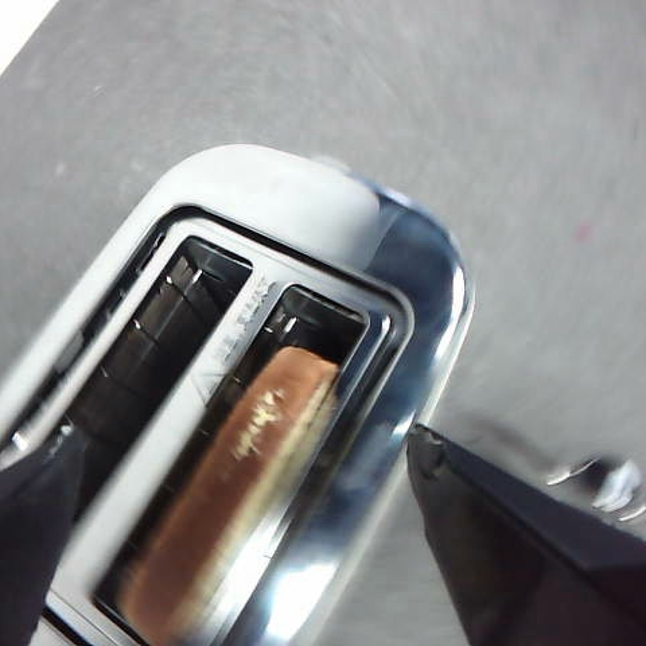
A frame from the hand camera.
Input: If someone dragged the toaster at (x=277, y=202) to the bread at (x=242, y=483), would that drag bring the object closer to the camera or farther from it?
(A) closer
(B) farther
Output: (A)
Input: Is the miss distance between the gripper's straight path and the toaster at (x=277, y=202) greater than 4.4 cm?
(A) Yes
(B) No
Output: (B)
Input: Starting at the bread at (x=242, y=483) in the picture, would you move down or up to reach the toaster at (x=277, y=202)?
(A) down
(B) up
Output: (B)
